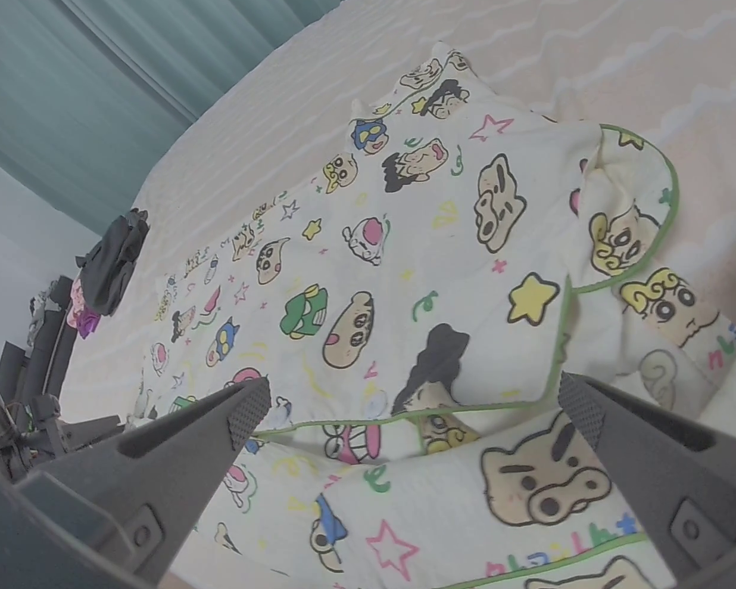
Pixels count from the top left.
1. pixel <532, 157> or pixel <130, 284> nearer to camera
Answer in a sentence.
That would be pixel <532, 157>.
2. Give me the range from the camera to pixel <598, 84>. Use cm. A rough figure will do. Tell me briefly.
15cm from the camera.
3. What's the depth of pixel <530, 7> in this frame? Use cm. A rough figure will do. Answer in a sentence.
Pixel <530, 7> sits about 23cm away.
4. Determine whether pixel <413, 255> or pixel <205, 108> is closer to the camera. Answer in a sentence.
It looks like pixel <413, 255> is nearer.
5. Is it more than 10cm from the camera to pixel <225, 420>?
nope
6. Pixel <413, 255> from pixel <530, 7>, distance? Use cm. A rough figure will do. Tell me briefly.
Around 34cm, point to point.
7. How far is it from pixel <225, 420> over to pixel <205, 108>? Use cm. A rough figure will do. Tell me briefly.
Best guess: 186cm.
